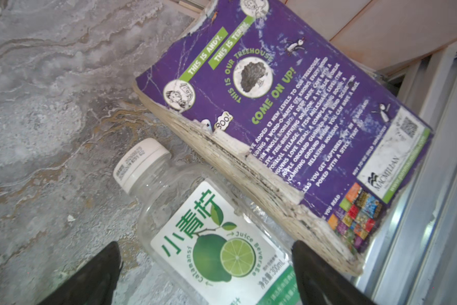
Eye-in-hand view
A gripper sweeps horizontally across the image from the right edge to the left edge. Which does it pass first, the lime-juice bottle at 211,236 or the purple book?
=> the purple book
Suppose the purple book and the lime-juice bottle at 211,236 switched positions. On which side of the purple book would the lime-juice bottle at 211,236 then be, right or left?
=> right
